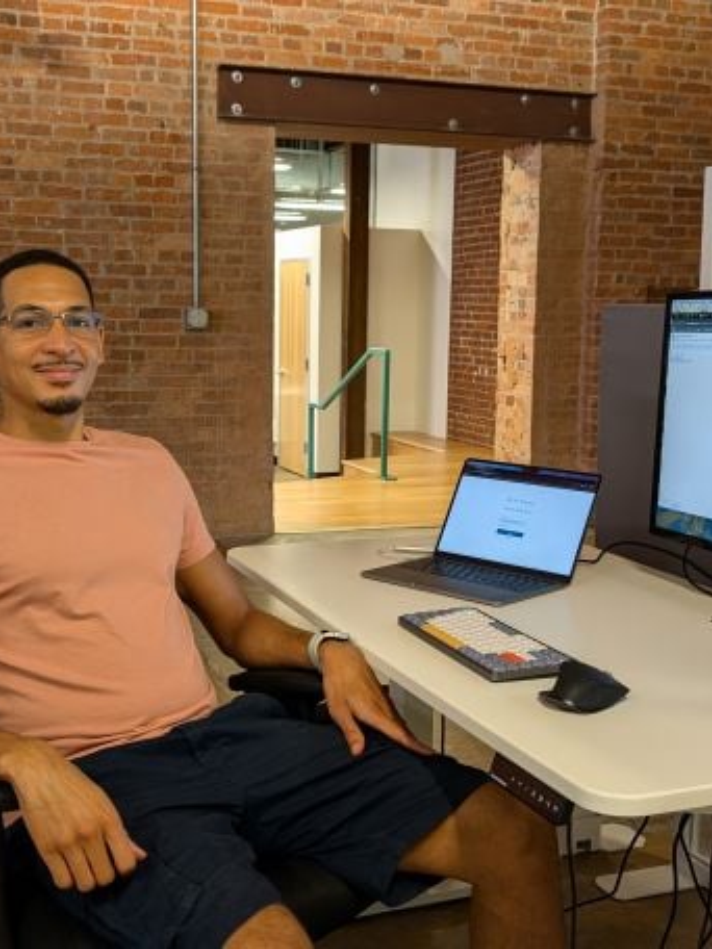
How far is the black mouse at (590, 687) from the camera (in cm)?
143.2
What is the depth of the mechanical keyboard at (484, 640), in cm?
164.0
